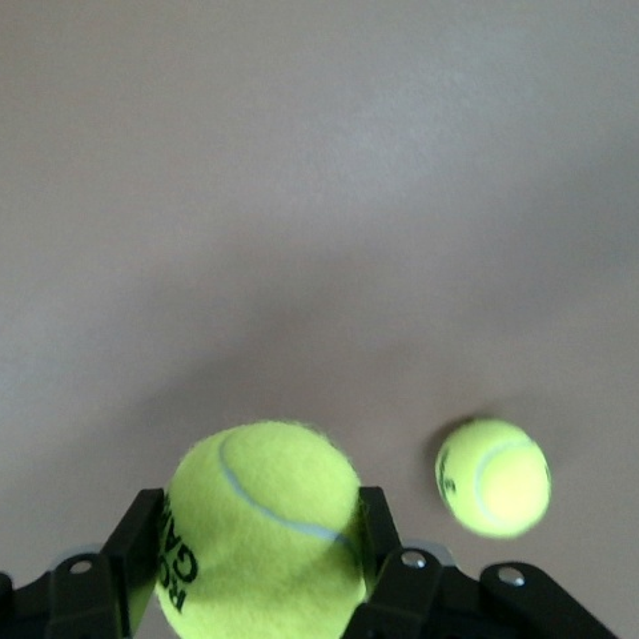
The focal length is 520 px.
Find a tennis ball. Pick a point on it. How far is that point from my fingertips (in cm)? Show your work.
Where the fingertips would meet: pixel (260, 509), depth ≈ 16.4 cm
Tennis ball: pixel (494, 479), depth ≈ 29.8 cm
Forward = object depth - fingertip depth = 29.8 - 16.4 = 13.4 cm
Right of the fingertips ≈ 12.7 cm
Down from the fingertips ≈ 3.2 cm
Straight-line distance = sqrt(forward^2 + right^2 + down^2) = sqrt(13.4^2 + 12.7^2 + 3.2^2) = 18.7 cm
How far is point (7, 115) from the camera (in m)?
0.323
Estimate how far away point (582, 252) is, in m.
0.322
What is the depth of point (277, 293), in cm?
33.8
